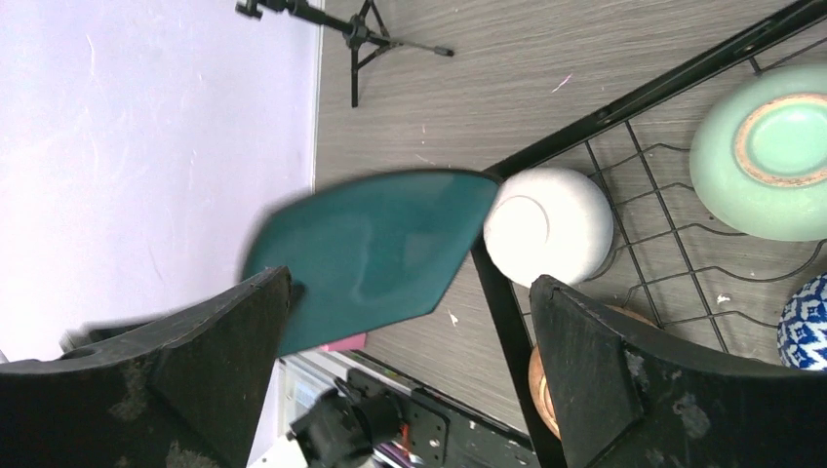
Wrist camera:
1. What left-right shift would put the TCP in line with the white bowl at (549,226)?
(a) 11.1cm left
(b) 11.1cm right
(b)
2. From the camera, how far is the white bowl?
(a) 20.4cm
(b) 34.2cm
(b)
3. how far ahead of the gripper tips is the large dark teal plate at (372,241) along its axis
(a) 2.8cm
(b) 4.9cm
(c) 8.7cm
(d) 15.5cm
(c)
4. Estimate how far the large dark teal plate sits to the left or right of the gripper tips.
(a) 2.5cm right
(b) 2.5cm left
(b)
